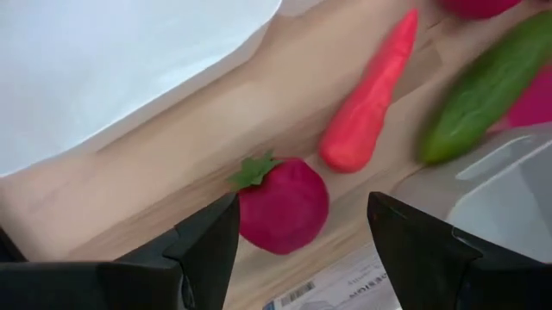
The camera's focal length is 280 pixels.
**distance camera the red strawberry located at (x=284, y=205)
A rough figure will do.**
~17 centimetres.

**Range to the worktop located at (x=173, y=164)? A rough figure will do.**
~22 centimetres.

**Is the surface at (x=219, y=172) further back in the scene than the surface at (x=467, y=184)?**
Yep.

